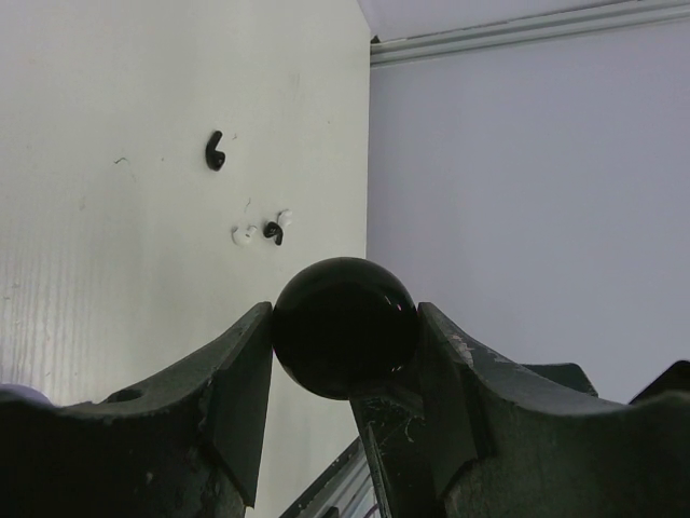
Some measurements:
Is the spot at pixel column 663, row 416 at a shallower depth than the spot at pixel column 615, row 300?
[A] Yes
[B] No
A
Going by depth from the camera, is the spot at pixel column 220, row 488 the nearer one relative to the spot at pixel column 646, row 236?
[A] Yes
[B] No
A
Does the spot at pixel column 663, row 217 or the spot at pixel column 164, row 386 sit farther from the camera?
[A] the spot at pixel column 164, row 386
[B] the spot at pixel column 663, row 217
B
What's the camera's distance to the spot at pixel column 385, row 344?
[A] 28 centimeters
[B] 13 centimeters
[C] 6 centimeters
B
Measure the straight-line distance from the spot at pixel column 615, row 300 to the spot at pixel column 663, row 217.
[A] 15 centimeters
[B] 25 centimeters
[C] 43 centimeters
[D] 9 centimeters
A
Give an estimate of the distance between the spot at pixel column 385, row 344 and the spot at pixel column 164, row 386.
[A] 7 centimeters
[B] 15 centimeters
A
